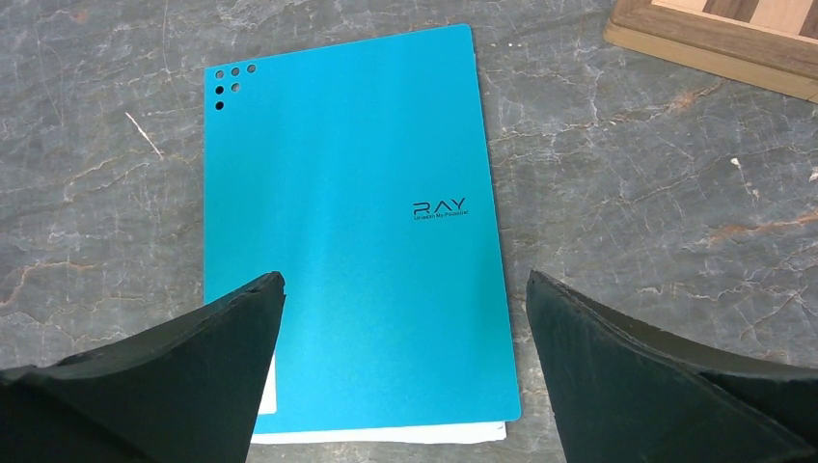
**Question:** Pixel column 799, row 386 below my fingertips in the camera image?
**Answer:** yes

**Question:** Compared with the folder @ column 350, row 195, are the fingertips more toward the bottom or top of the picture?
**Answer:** bottom

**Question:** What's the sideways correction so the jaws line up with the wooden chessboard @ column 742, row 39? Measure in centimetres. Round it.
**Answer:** right 23 centimetres

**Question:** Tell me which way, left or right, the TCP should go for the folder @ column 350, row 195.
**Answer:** left

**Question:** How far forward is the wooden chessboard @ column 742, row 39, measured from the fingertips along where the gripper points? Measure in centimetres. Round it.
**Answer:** 20 centimetres

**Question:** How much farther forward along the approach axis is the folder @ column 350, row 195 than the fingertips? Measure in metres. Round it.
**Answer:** 0.15 metres

